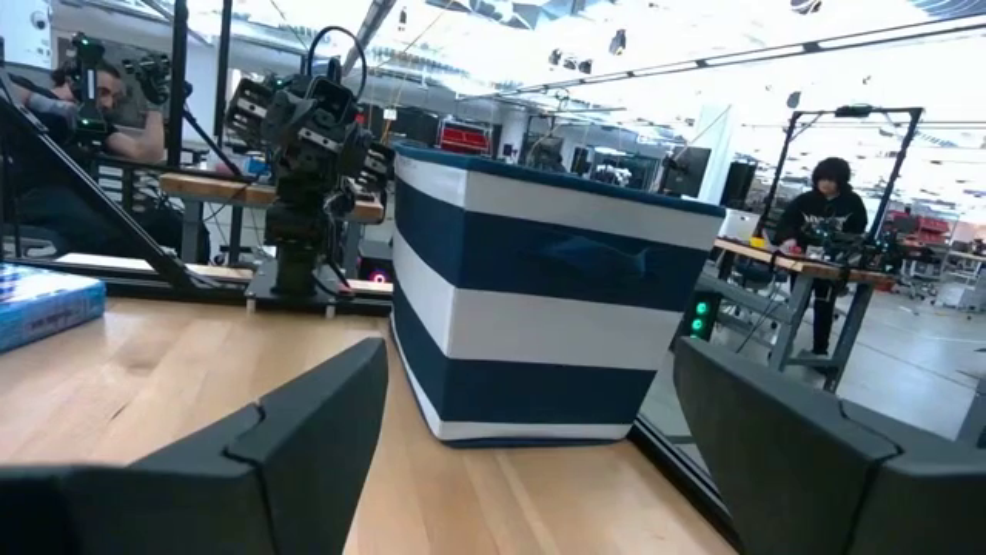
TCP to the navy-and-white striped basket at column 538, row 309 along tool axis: 298 mm
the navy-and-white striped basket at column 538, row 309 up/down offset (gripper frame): down by 124 mm
